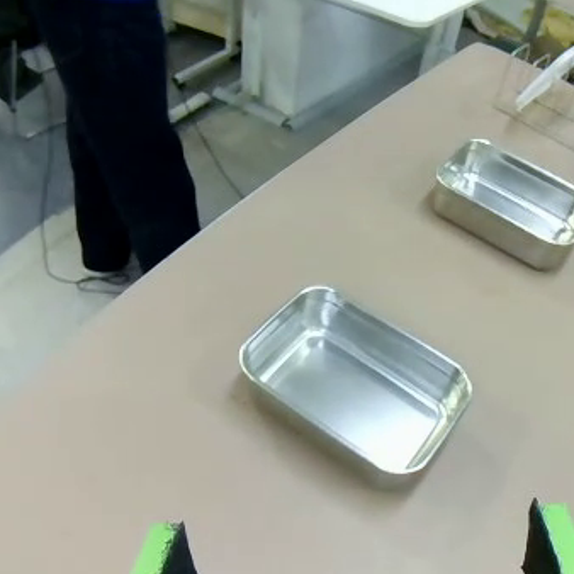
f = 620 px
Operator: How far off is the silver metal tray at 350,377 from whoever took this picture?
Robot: 58.5 centimetres.
